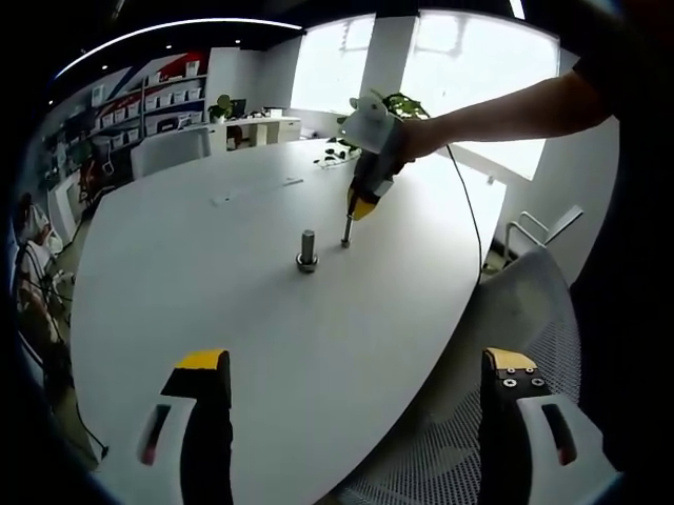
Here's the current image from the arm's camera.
Which is at a greater distance from the camera, the surface at column 264, row 166 or the surface at column 464, row 219? The farther one is the surface at column 264, row 166.
Depth estimate for the surface at column 219, row 144, please. (Unit: cm) Depth: 223.2 cm.
Tell me the distance between the surface at column 264, row 166 and the surface at column 360, row 241. (Unit: cm) Roughly 57.4 cm in a straight line.
Next, the distance between the surface at column 219, row 144 and the surface at column 200, row 164. (Unit: cm) Somewhere around 206.4 cm.
